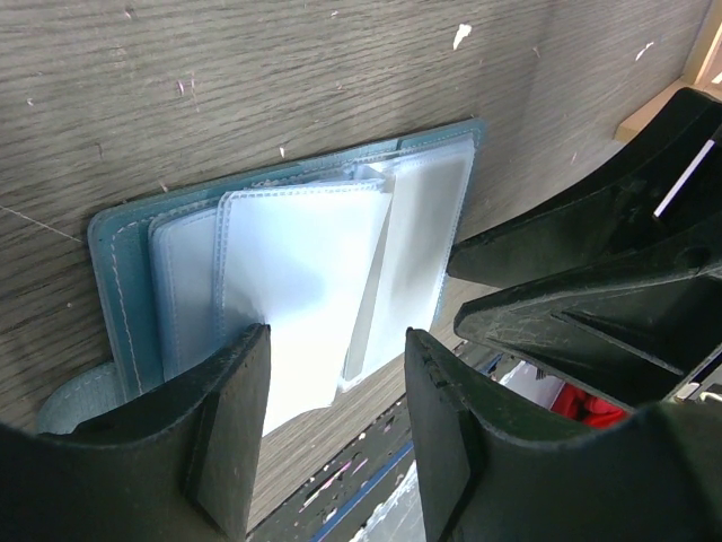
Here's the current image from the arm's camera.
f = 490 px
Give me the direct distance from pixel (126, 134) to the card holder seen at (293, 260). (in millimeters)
58 millimeters
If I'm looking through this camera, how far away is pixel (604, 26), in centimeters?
26.0 centimeters
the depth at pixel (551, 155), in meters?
0.286 meters
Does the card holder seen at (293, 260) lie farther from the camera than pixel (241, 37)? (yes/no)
yes
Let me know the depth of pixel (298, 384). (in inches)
6.8 inches
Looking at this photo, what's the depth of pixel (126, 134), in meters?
0.097 meters
